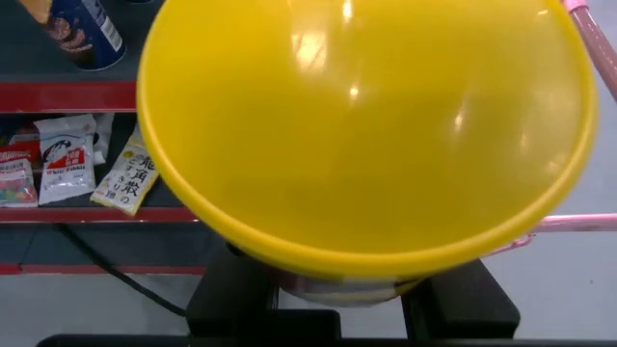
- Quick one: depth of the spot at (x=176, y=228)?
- 43.5 inches.
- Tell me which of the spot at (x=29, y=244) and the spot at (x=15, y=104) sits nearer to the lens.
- The spot at (x=15, y=104).
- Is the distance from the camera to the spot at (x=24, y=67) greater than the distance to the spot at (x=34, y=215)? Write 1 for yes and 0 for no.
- 0
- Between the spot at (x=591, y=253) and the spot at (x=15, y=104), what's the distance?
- 72.1 inches.
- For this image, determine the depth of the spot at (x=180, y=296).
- 43.8 inches.
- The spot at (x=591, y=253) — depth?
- 50.9 inches.
